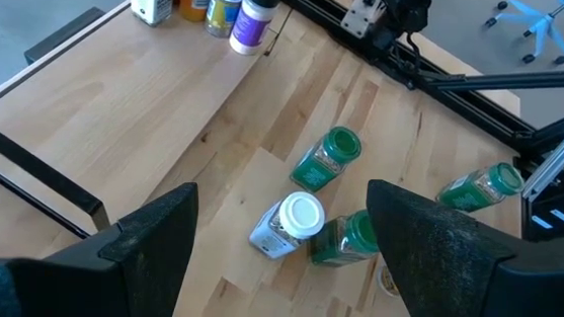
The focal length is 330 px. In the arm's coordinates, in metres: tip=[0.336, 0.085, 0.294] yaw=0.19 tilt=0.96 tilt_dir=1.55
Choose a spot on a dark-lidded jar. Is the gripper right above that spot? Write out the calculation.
Dark-lidded jar: pixel (335, 150)
Spot straight below the gripper: (179, 302)
Gap right in the image: about 0.150 m
Gap up in the image: about 0.151 m
Image right, in the arm's axes = (cos(yaw), sin(yaw)) = (cos(0.19), sin(0.19)) = (0.982, 0.189)
Image up, in the arm's axes = (-sin(yaw), cos(yaw)) = (-0.189, 0.982)
Move = gap right * image right + gap up * image up = 0.150 * (0.982, 0.189) + 0.151 * (-0.189, 0.982) = (0.119, 0.177) m
New position = tip + move = (0.336, 0.085) + (0.119, 0.177) = (0.455, 0.262) m
Distance to move = sqrt(0.119^2 + 0.177^2) = 0.213 m
Lined up (within 0.02 m)? 0.213 >= 0.02, so no
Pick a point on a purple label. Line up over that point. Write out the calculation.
Purple label: pixel (250, 28)
Spot straight below the gripper: (179, 302)
Gap right in the image: about 0.049 m
Gap up in the image: about 0.329 m
Image right, in the arm's axes = (cos(yaw), sin(yaw)) = (cos(0.19), sin(0.19)) = (0.982, 0.189)
Image up, in the arm's axes = (-sin(yaw), cos(yaw)) = (-0.189, 0.982)
Move = gap right * image right + gap up * image up = 0.049 * (0.982, 0.189) + 0.329 * (-0.189, 0.982) = (-0.014, 0.332) m
New position = tip + move = (0.336, 0.085) + (-0.014, 0.332) = (0.322, 0.417) m
Distance to move = sqrt((-0.014)^2 + 0.332^2) = 0.332 m
Lined up before moving (within 0.02 m)? 0.332 >= 0.02, so no
